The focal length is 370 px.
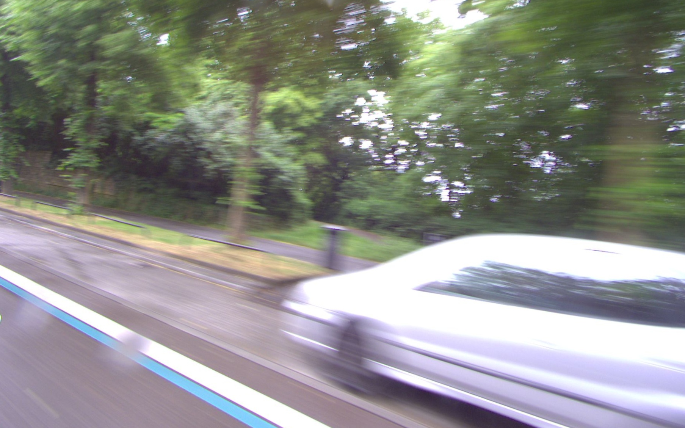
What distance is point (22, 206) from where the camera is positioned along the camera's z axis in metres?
15.7

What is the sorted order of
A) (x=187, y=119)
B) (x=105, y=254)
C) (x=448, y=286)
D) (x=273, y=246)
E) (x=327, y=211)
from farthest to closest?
(x=327, y=211) → (x=187, y=119) → (x=273, y=246) → (x=105, y=254) → (x=448, y=286)

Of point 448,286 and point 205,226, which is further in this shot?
point 205,226

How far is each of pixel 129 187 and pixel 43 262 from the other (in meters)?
16.2

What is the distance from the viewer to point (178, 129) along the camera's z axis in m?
18.1

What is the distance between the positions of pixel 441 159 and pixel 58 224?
1430 cm

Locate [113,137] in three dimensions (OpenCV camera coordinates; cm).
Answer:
(-1388, -443, 2310)

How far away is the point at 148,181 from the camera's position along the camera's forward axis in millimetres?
21998

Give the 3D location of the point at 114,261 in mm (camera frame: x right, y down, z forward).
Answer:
(-4999, 1009, 8328)

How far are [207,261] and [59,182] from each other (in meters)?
24.9

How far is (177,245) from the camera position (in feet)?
32.1

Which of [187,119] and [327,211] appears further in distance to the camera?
[327,211]

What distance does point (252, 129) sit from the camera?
939cm

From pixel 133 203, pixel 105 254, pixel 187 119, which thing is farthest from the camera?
pixel 133 203

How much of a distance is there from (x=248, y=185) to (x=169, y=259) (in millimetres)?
2445

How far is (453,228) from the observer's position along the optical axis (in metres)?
15.2

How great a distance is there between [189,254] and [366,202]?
45.2 feet

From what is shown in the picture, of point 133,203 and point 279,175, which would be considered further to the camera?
point 133,203

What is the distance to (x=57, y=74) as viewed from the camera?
41.3 ft

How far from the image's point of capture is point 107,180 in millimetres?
23319

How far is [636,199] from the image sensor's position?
5032 mm

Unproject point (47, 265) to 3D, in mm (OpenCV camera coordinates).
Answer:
(-5416, 909, 6990)

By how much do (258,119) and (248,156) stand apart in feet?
3.13
